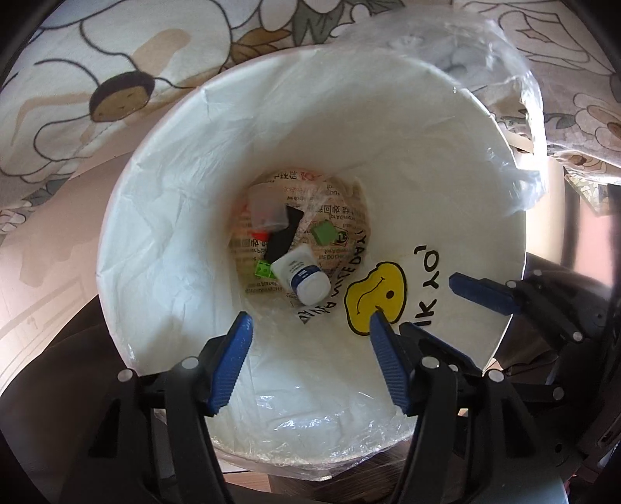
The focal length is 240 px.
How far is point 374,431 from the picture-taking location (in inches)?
5.42

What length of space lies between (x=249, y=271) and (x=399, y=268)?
0.207 metres

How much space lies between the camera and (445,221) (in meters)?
0.187

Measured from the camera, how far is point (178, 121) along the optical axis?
60 millimetres

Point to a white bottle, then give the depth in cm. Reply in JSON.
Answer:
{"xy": [300, 273], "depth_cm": 30.5}

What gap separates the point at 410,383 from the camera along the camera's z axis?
0.067 m

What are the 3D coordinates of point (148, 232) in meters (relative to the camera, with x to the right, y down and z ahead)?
(-0.073, -0.011, 0.087)

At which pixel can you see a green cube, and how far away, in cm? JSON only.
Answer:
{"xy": [324, 233], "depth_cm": 36.3}

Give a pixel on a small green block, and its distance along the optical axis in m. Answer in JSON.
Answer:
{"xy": [263, 268], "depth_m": 0.344}

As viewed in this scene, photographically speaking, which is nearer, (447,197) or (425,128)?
(425,128)

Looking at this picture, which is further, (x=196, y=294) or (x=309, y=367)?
(x=309, y=367)

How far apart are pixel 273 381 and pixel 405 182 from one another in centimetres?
21.5

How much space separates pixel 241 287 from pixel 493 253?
0.933 ft

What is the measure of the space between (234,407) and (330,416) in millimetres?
73

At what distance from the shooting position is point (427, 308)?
213 mm

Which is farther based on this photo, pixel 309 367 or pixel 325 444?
pixel 309 367

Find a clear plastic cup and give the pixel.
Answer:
(266, 211)

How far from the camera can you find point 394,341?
89 mm

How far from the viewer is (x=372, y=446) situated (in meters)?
0.126

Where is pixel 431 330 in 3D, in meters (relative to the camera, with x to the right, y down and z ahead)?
(0.113, 0.070, 0.200)

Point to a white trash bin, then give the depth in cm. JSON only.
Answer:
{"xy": [163, 216], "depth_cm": 9.7}

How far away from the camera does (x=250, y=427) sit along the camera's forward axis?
119mm

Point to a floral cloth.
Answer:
(116, 78)
